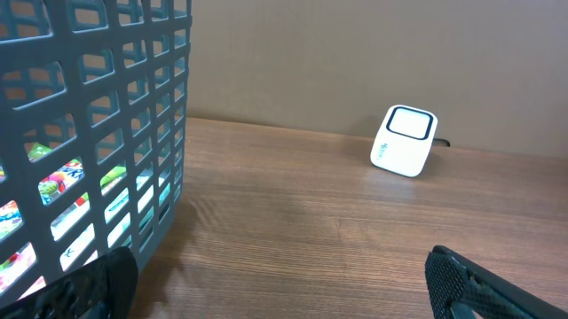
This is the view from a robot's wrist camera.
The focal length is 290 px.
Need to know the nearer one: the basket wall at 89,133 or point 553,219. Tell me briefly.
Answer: The basket wall at 89,133, I think.
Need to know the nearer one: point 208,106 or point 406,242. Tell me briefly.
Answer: Point 406,242, I think.
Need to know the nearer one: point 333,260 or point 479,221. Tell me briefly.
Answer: Point 333,260, I think.
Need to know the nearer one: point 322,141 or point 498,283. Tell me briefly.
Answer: Point 498,283, I think.
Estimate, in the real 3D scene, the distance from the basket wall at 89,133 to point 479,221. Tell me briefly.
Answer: roughly 481 millimeters
